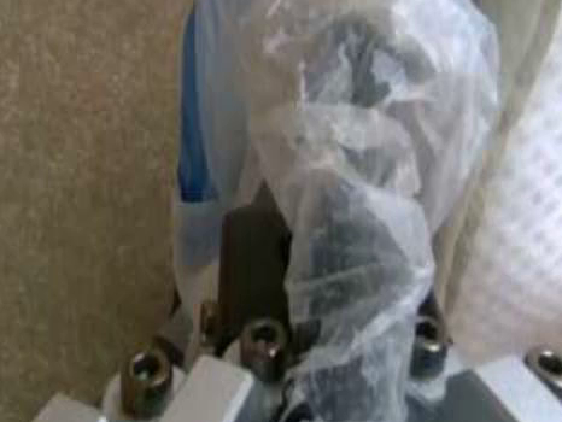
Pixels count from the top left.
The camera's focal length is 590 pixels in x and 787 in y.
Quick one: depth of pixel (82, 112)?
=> 14.1 inches.
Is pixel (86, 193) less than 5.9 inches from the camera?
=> No.
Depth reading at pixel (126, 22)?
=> 14.7 inches.
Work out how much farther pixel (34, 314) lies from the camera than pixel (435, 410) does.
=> 9.2 inches.
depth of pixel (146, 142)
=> 14.4 inches.
